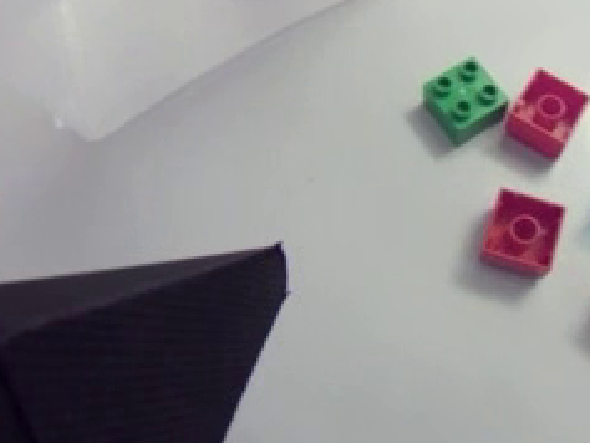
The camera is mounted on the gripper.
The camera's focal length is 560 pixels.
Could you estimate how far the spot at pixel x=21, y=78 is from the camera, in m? approx. 0.242 metres
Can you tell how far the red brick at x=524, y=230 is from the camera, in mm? approx. 239 millimetres
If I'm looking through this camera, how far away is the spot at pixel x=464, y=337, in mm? approx. 247 millimetres
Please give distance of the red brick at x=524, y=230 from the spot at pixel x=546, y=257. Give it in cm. approx. 1.7 centimetres
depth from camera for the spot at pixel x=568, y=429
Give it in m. approx. 0.223 metres
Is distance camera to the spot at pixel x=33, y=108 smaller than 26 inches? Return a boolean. true
